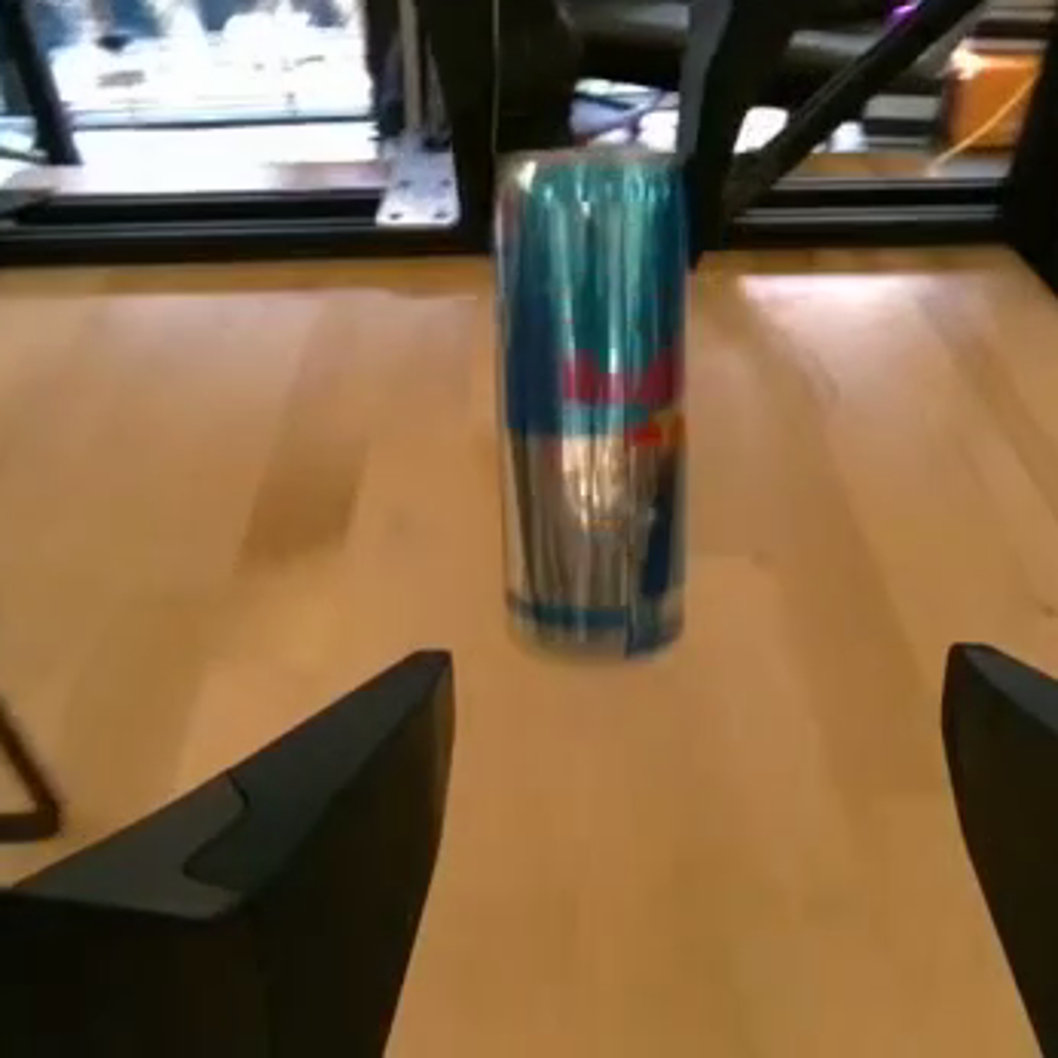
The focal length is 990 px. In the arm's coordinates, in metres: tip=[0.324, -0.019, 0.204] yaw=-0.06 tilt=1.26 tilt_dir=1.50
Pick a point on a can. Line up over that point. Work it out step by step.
Can: pixel (600, 402)
Where the gripper would land: below the picture
Gap right in the picture ≈ -0.006 m
Gap up in the picture ≈ 0.135 m
Picture right, in the arm's axes = (cos(yaw), sin(yaw)) = (cos(-0.06), sin(-0.06)) = (0.998, -0.060)
Picture up, in the arm's axes = (-sin(yaw), cos(yaw)) = (0.060, 0.998)
Move = gap right × picture right + gap up × picture up = -0.006 × (0.998, -0.060) + 0.135 × (0.060, 0.998) = (0.002, 0.135) m
New position = tip + move = (0.324, -0.019) + (0.002, 0.135) = (0.326, 0.116) m
Length of the move = √(0.002² + 0.135²) = 0.135 m
Lined up already (within 0.02 m)? 0.135 ≥ 0.02, so no
